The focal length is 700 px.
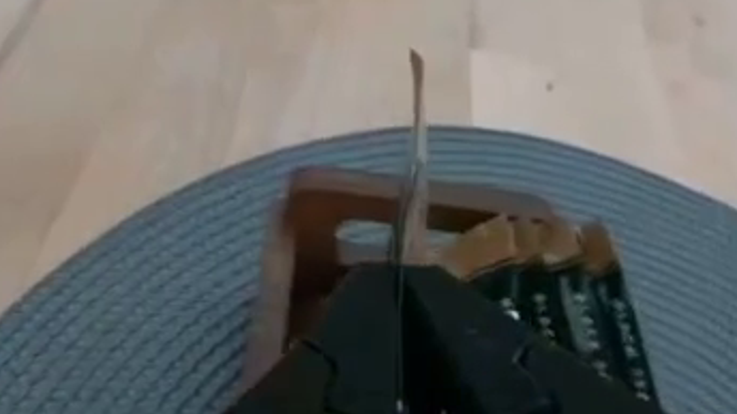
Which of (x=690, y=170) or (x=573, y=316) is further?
(x=690, y=170)

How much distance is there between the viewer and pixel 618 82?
323mm

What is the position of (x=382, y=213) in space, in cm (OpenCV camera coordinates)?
(0.3, 0.1, 17.3)

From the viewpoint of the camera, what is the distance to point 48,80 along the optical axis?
26.1 centimetres

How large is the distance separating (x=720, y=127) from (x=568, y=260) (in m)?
0.207

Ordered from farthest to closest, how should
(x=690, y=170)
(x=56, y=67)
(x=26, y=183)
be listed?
(x=690, y=170) → (x=56, y=67) → (x=26, y=183)

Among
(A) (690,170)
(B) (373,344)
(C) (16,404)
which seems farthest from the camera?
(A) (690,170)

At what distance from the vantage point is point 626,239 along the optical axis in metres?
0.266

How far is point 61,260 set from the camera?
0.715 feet

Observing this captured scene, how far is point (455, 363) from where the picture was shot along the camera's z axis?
0.076 m

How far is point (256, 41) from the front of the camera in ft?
0.969

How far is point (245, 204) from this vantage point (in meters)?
0.243

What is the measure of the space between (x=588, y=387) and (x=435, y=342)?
0.062 ft

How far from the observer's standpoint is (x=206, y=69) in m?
0.280

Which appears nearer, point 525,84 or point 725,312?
point 725,312

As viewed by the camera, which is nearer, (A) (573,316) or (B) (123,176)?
(A) (573,316)

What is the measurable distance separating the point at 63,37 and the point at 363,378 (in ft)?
0.839

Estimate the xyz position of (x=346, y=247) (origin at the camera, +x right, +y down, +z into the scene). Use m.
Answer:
(-0.006, 0.010, 0.174)

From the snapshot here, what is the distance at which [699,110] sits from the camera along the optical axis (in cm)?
32.1

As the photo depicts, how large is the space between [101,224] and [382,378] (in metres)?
0.182

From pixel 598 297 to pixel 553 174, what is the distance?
14.0 cm

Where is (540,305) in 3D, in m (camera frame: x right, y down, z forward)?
(0.034, 0.019, 0.143)

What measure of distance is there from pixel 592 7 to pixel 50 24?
258 millimetres
